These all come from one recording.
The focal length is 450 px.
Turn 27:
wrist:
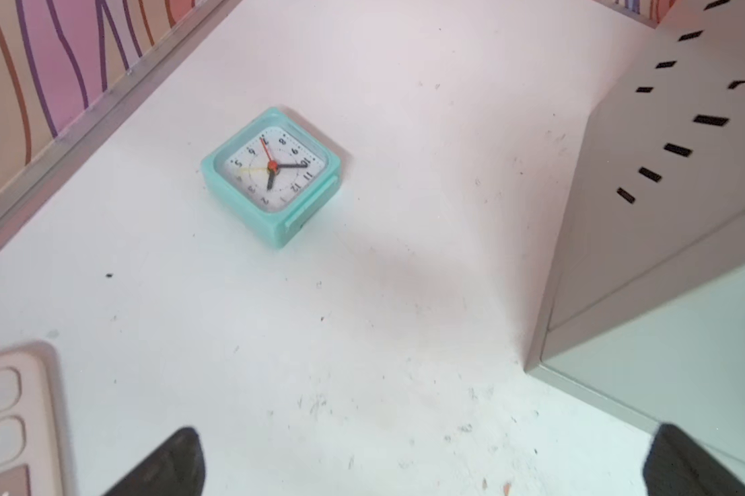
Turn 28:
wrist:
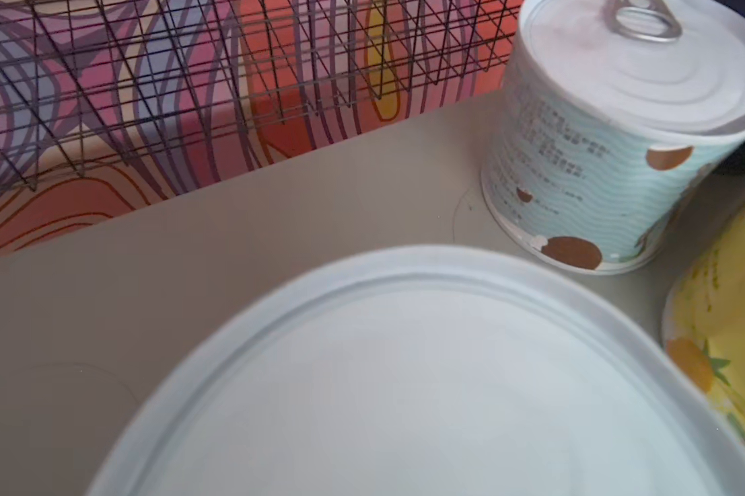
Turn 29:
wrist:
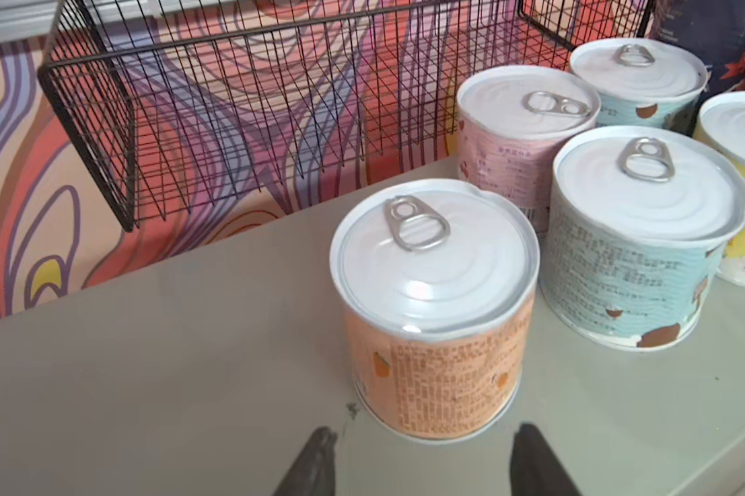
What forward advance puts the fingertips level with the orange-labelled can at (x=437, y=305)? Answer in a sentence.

The gripper's remaining advance to be level with the orange-labelled can at (x=437, y=305) is 5.5 cm.

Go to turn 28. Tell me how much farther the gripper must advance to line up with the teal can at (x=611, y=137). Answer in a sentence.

In the gripper's forward direction, the gap from the tips to the teal can at (x=611, y=137) measures 4.7 cm.

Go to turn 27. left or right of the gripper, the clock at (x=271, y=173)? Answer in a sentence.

To line up with the clock at (x=271, y=173), the gripper must shift left.

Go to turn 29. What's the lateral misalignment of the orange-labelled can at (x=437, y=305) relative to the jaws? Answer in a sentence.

Centering the tool tip on the orange-labelled can at (x=437, y=305) calls for a sideways translation of 0.6 cm right.

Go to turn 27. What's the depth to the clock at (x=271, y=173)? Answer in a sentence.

The distance from the camera to the clock at (x=271, y=173) is 26.7 cm.

